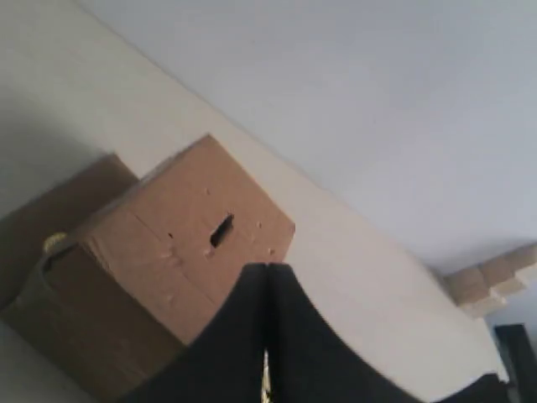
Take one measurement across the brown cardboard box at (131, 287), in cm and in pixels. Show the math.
Actual size ≈ 21.6 cm
Endpoints: (53, 359), (250, 179)
Apparent size = √((250 − 53)² + (359 − 179)²) = 267 px
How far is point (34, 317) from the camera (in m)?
0.27
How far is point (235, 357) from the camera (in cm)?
7.1
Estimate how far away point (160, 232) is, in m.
0.29
